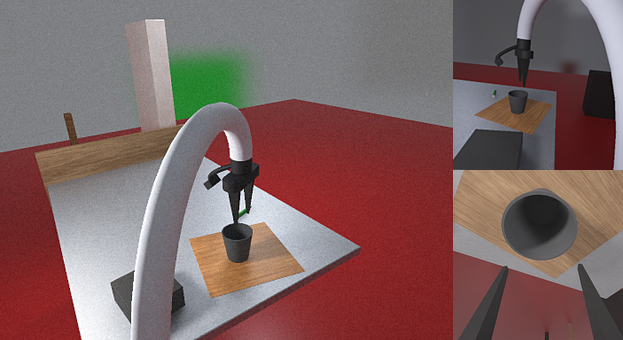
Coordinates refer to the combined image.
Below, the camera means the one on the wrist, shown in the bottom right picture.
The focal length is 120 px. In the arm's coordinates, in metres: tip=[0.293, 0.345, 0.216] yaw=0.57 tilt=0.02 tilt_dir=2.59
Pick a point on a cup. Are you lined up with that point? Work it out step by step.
Cup: pixel (539, 225)
Where the gripper would land: (544, 217)
Gap right in the image ≈ -0.009 m
Gap up in the image ≈ -0.013 m
Image right, in the arm's axes = (cos(yaw), sin(yaw)) = (cos(0.57), sin(0.57)) = (0.842, 0.540)
Image up, in the arm's axes = (-sin(yaw), cos(yaw)) = (-0.540, 0.842)
Move = gap right · image right + gap up · image up = -0.009 · (0.842, 0.540) + (-0.013) · (-0.540, 0.842) = (-0.001, -0.016) m
Target = tip + move = (0.293, 0.345) + (-0.001, -0.016) = (0.292, 0.329) m
Distance to move = √((-0.001)² + (-0.016)²) = 0.016 m
Lined up (within 0.02 m)? 0.016 < 0.02, so yes
